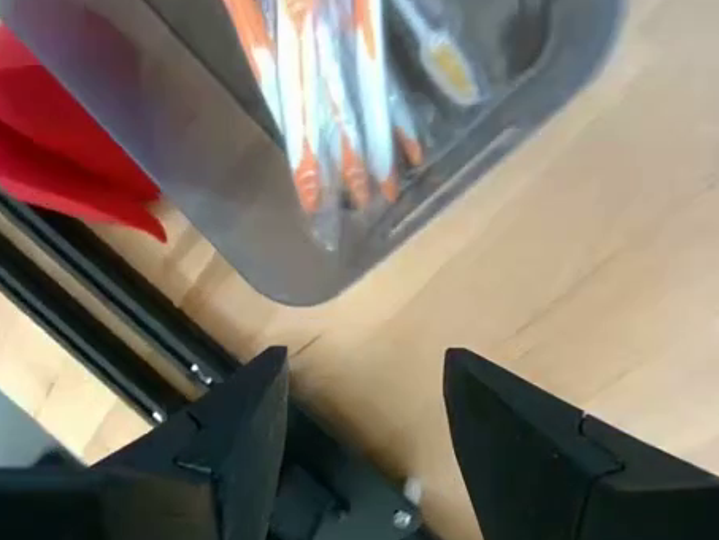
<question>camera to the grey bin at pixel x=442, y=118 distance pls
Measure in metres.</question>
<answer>0.200m</answer>
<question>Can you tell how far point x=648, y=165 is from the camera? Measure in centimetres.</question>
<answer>20.9cm</answer>
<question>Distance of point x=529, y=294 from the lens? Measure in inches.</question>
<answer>9.5in</answer>
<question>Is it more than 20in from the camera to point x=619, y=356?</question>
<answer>no</answer>
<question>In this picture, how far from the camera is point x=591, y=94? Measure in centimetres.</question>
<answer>20.6cm</answer>
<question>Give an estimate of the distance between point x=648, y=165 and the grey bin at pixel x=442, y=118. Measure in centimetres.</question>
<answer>8.3cm</answer>
